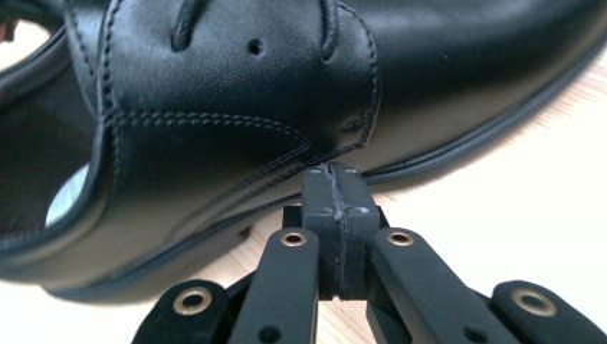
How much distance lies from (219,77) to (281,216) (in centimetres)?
9.1

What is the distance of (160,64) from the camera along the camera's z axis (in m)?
0.07

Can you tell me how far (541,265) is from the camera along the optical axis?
11.9cm

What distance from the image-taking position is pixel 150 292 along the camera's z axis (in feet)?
0.48

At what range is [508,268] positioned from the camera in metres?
0.12

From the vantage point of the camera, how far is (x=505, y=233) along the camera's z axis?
0.13 metres

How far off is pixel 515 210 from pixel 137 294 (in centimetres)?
16.9

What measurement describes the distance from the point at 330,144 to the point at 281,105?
0.99 inches

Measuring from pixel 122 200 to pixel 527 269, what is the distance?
14.3cm

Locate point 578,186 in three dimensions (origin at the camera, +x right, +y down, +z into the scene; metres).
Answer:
(0.111, 0.006, 0.125)

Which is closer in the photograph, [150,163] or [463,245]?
[150,163]

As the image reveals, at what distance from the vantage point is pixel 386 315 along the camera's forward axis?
0.07 metres

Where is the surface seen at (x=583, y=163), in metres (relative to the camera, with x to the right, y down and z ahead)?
(0.115, -0.004, 0.128)

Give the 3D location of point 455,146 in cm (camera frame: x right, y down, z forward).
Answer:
(6.4, -1.1, 13.2)

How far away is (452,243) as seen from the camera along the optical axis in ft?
0.43

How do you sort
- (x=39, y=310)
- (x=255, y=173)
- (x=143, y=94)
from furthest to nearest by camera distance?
(x=39, y=310) → (x=255, y=173) → (x=143, y=94)

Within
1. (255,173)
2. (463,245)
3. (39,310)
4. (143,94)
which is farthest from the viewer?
(39,310)

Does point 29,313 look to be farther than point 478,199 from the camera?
Yes

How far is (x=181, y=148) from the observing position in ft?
0.28

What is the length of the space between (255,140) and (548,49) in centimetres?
11.5

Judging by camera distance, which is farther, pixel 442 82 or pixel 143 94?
pixel 442 82

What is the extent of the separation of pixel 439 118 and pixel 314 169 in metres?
0.05

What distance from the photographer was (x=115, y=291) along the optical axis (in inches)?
5.17
